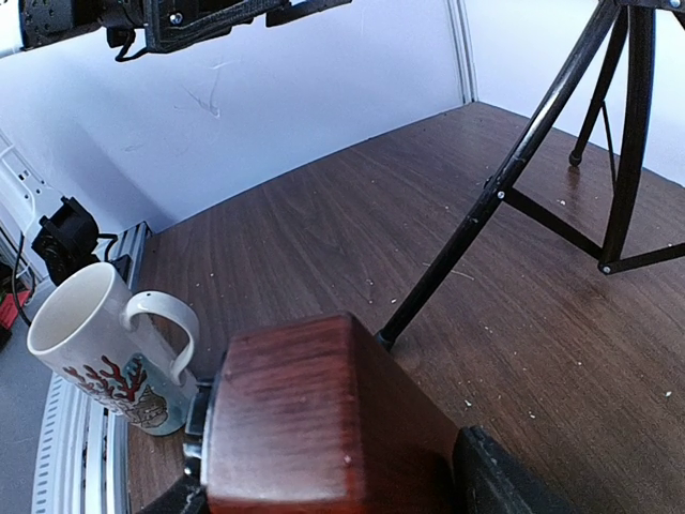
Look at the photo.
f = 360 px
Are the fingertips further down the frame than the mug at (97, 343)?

yes

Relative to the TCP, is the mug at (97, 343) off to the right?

no

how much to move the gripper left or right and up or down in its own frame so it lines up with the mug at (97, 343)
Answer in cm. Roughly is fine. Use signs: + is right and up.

[-16, -4]

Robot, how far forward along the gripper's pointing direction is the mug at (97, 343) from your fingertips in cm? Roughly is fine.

9

